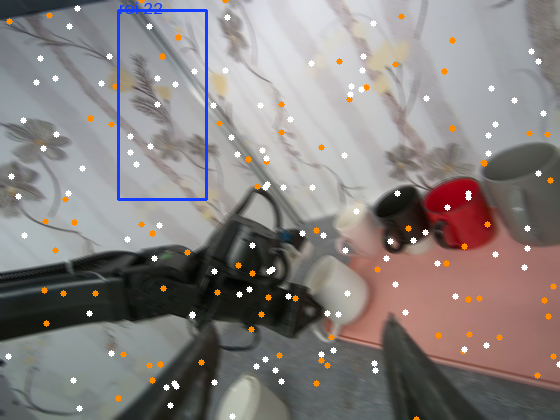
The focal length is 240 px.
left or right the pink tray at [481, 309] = Right
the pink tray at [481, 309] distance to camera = 32 cm
